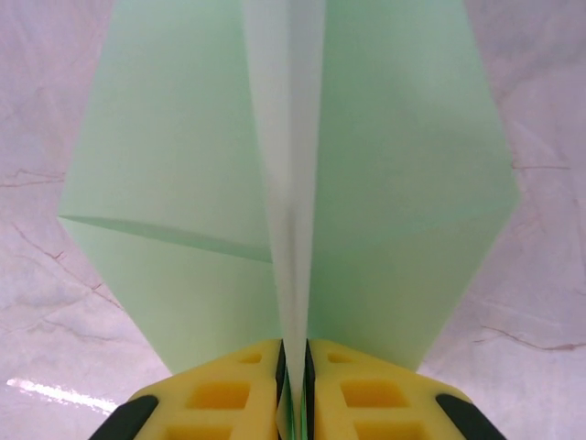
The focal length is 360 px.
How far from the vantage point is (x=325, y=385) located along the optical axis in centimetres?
6.6

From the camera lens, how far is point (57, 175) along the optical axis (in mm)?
103

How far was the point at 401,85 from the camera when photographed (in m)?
0.084

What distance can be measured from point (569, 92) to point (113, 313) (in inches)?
5.39

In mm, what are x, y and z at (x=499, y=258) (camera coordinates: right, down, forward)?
(56, 10, 95)

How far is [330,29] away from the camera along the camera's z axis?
8.5 cm

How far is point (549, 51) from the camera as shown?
0.083 m

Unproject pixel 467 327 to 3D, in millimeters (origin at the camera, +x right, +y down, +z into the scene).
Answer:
(50, 30, 100)

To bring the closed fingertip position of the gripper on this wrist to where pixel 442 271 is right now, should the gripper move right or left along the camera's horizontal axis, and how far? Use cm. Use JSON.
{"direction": "right", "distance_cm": 3.7}

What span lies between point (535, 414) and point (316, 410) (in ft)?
0.271

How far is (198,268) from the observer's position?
10.4cm

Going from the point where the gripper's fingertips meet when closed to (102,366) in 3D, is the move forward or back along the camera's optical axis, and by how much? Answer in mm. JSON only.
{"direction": "forward", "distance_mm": 23}

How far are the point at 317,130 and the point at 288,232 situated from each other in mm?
28

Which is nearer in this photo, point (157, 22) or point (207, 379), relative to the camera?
point (207, 379)

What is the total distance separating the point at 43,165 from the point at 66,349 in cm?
6.0

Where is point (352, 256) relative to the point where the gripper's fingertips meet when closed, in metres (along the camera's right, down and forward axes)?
(0.015, -0.026, 0.002)

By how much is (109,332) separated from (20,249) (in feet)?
0.122

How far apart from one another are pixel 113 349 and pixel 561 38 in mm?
149

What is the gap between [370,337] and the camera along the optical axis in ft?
0.325

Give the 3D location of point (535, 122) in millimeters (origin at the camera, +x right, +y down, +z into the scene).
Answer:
(60, -24, 86)

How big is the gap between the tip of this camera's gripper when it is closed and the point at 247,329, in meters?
0.020

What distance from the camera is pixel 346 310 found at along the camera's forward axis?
0.322 feet

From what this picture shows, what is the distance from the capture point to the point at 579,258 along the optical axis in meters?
0.093

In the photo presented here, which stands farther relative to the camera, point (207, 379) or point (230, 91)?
point (230, 91)

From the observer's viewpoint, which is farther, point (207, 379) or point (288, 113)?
point (288, 113)
